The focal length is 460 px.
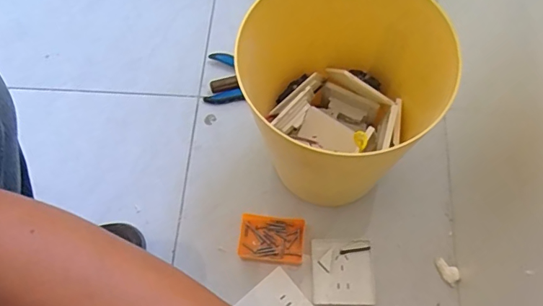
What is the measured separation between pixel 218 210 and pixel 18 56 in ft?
1.549

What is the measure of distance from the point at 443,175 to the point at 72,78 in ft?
2.132

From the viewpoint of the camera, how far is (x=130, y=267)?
0.884 ft

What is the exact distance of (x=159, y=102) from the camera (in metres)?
0.789

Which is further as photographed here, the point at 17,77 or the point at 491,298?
the point at 17,77

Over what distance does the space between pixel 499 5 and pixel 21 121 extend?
77.0cm

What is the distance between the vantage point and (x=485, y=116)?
0.691m

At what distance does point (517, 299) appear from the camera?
0.633 metres

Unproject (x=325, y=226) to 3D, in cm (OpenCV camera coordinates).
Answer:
(8.0, 10.9, 68.3)

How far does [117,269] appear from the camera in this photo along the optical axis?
0.264 metres

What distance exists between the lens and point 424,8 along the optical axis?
19.58 inches

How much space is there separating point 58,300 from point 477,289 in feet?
1.912

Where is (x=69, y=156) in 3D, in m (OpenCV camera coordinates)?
(-0.327, 0.005, 0.739)

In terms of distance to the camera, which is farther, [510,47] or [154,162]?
[154,162]

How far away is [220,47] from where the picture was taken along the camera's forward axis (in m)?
0.803

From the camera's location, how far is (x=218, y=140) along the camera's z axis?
0.756 meters

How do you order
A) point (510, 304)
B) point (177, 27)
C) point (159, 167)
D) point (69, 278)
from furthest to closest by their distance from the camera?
point (177, 27) → point (159, 167) → point (510, 304) → point (69, 278)

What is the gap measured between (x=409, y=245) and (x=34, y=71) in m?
0.701

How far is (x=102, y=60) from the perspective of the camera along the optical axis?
32.65 inches

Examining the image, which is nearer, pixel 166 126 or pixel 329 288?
pixel 329 288

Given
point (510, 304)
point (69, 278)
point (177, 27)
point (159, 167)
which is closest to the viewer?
point (69, 278)

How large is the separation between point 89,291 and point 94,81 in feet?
2.066

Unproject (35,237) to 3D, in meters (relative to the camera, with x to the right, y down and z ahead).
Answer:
(-0.131, 0.047, 0.255)
